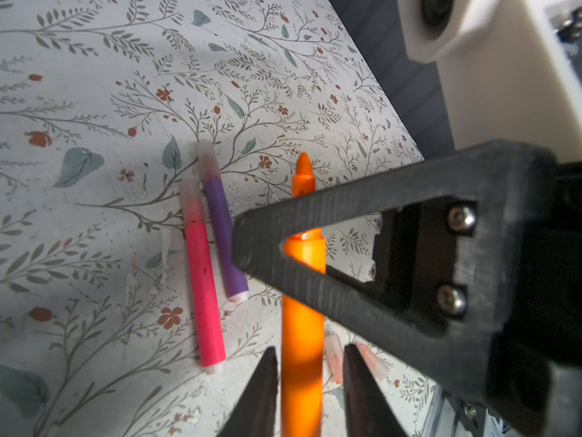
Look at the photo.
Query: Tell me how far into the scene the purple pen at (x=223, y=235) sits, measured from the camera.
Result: 0.202 m.
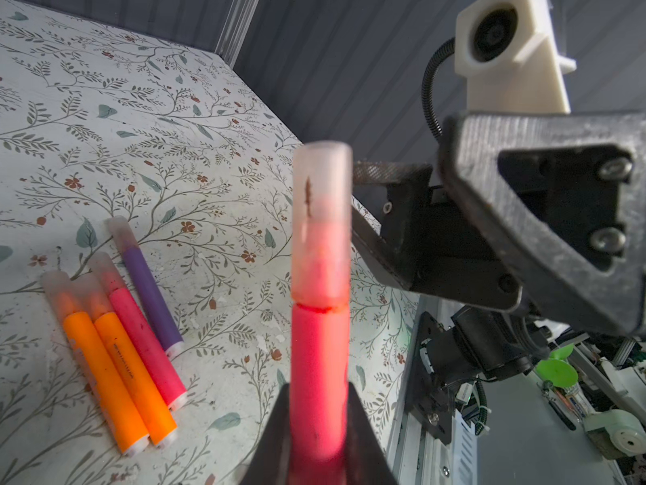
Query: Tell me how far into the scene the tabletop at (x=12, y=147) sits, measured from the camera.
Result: 0.239 m.
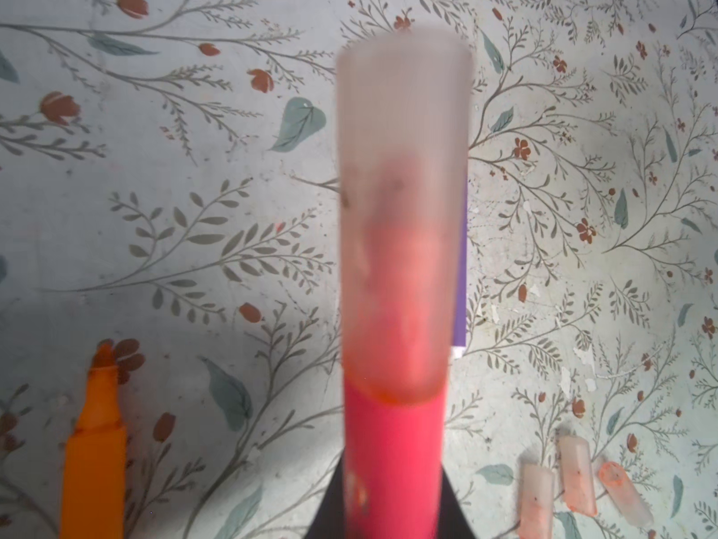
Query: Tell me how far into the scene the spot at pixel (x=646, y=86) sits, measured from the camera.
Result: 0.258 m.
